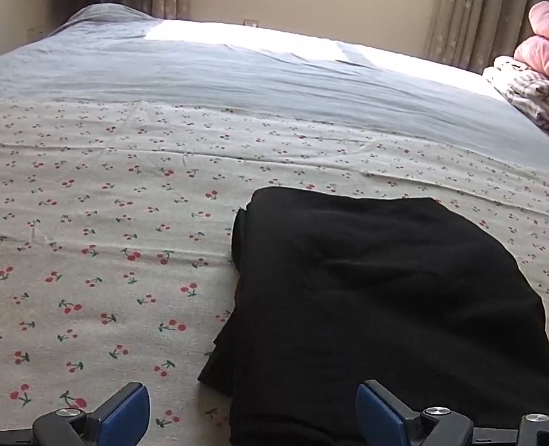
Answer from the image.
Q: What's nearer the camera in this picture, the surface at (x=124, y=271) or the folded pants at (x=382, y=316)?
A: I'd say the folded pants at (x=382, y=316).
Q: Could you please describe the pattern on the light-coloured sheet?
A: It has a scattered print of small red cherries with green leaves.
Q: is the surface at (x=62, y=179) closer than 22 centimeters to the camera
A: No.
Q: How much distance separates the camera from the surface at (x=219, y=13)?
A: Around 233.1 centimeters.
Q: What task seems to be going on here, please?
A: Folding a garment on a bed
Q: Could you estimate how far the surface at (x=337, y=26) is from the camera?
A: Approximately 235.6 centimeters.
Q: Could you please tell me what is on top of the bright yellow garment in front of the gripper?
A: The garment in front of the gripper is black rather than yellow, and nothing is resting on top of it.
